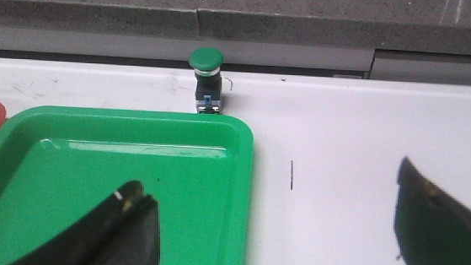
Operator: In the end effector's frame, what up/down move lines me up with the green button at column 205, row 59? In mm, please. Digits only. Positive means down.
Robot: 53
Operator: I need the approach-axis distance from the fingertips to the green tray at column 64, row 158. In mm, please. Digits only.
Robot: 288
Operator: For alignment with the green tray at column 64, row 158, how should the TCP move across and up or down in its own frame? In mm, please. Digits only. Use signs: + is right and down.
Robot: (-216, 146)
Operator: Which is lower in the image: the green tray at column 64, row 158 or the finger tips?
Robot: the finger tips
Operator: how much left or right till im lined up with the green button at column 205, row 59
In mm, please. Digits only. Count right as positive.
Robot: -72
